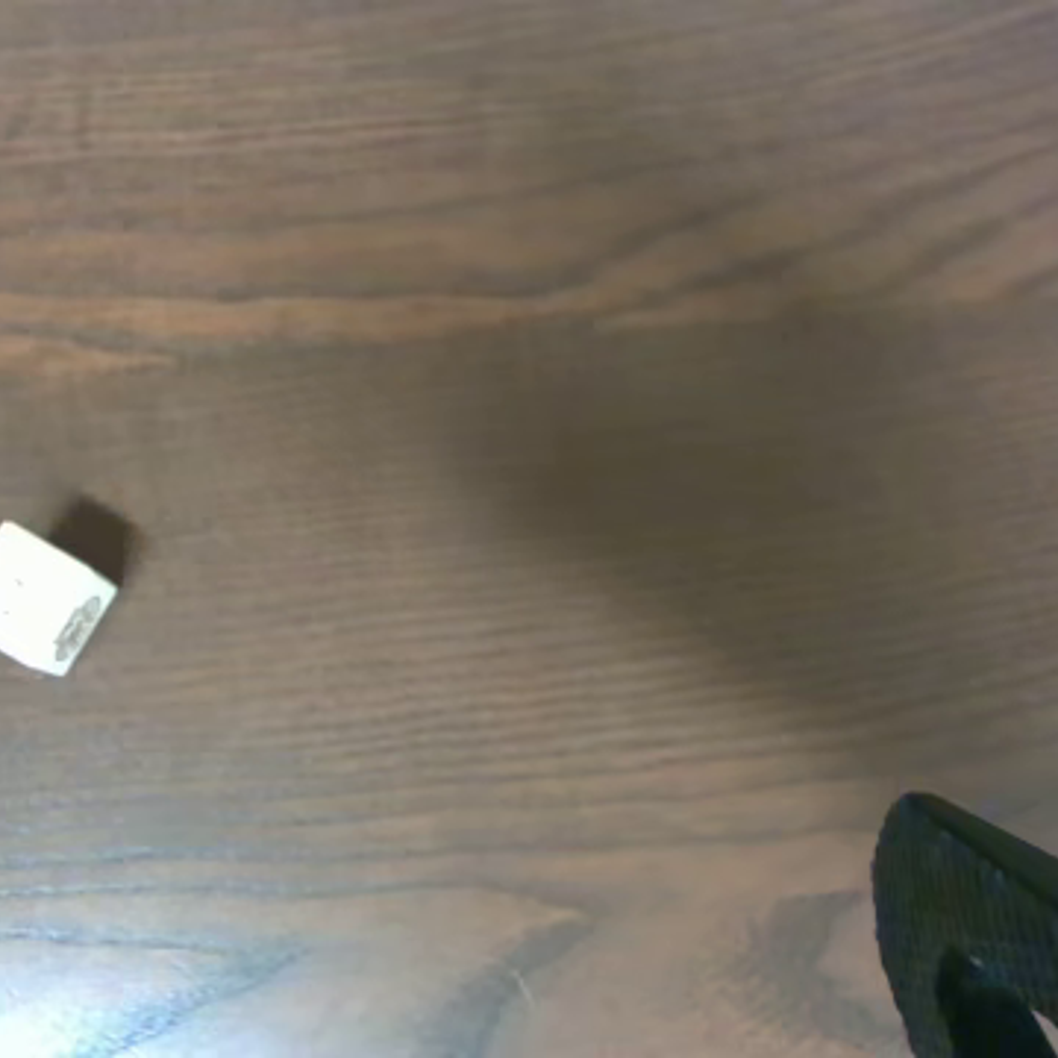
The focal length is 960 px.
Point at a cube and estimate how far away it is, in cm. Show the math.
Pixel: (30, 603)
Endpoints: (1, 647), (62, 553)
Size in the image = sqrt((62 - 1)^2 + (647 - 553)^2) = 112 px
True size ≈ 2.9 cm
Depth = focal length * true size / size in the image = 960 * 2.9 / 112 = 24.9 cm
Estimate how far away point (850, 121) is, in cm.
33.7
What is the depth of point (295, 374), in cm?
30.7
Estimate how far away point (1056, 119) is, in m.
0.339
